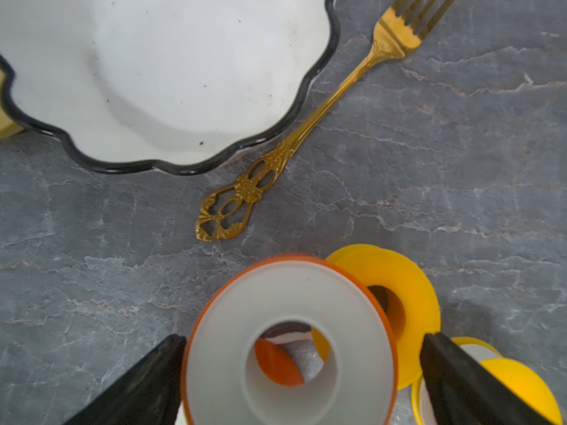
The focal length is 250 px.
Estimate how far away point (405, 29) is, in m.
0.145
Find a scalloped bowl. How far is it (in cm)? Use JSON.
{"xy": [163, 68], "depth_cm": 13.3}
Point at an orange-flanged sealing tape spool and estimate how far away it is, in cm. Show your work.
Pixel: (289, 288)
Edge pixels: (188, 340), (394, 340)
Span in the image = 394 − 188 = 206 px
True span ≈ 6.9 cm
Distance from the camera = focal length × true span ÷ span in the image = 250 × 6.9 ÷ 206 = 8.4 cm
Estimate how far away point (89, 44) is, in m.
0.130
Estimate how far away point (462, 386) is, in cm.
7.2
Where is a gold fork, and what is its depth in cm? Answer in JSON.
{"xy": [403, 27], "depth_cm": 14.5}
